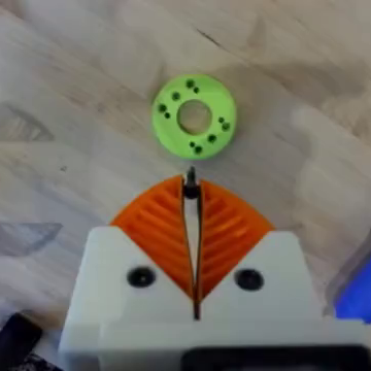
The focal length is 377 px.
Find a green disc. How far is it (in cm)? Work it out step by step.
Position in the image: (193, 115)
Opposite edges: (194, 74), (194, 159)
Apparent size = 159 - 74 = 85 px
Real size: about 8.8 cm
Depth = focal length * real size / apparent size = 377 * 8.8 / 85 = 39.0 cm
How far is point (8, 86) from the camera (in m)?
0.42
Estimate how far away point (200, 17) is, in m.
0.39
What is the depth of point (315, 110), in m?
0.41
